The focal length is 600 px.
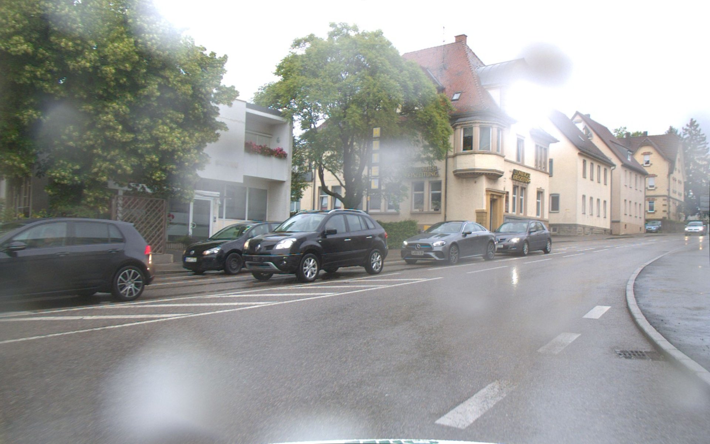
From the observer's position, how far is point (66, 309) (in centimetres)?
917

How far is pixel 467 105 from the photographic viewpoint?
39577mm

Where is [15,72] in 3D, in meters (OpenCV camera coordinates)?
(-9.90, -3.98, 17.13)

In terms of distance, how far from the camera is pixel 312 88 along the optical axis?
3099cm

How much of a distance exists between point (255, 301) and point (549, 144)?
134ft

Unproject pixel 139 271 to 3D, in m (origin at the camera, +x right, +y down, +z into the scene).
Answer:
(-4.05, 0.93, 10.92)

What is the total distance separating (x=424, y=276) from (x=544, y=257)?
861 cm

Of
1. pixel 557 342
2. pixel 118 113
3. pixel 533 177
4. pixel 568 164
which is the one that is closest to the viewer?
pixel 557 342

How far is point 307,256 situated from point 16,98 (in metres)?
10.5

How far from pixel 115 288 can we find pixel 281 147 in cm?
2252

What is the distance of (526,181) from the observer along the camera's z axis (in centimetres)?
4348

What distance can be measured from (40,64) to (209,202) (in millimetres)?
12978

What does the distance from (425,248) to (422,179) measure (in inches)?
866

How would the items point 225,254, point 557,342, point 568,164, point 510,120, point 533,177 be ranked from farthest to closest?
point 568,164
point 533,177
point 510,120
point 225,254
point 557,342

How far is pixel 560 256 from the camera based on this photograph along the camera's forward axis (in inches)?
871

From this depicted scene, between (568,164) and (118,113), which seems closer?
(118,113)

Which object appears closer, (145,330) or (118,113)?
(145,330)

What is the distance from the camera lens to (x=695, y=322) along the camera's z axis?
8136 millimetres

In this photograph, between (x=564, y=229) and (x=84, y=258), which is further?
(x=564, y=229)

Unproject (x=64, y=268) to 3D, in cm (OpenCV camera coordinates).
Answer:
(-484, 78, 976)

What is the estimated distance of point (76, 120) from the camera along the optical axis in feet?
60.1

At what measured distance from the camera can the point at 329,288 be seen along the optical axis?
12.4 metres

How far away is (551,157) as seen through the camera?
53939mm
